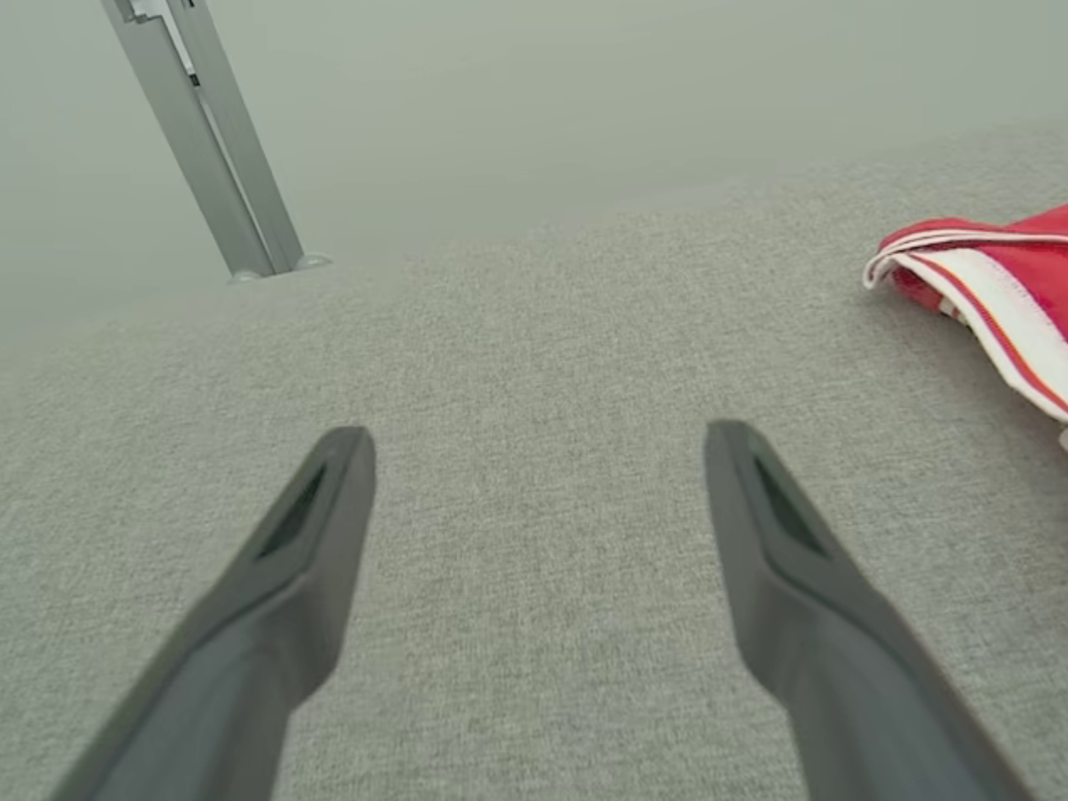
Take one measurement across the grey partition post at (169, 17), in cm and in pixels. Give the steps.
Real size ≈ 7.8 cm
Edge pixels: (119, 39), (206, 2)
Size in the image = √((206 - 119)² + (39 - 2)²) = 95 px
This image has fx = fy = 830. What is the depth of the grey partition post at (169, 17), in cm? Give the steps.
Distance = focal length × real size / size in the image = 830 × 7.8 / 95 = 68.1 cm
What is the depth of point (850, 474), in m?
0.228
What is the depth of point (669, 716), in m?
0.184
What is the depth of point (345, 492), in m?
0.095
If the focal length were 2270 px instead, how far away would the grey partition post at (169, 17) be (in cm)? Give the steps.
Distance = focal length × real size / size in the image = 2270 × 7.8 / 95 = 186.4 cm
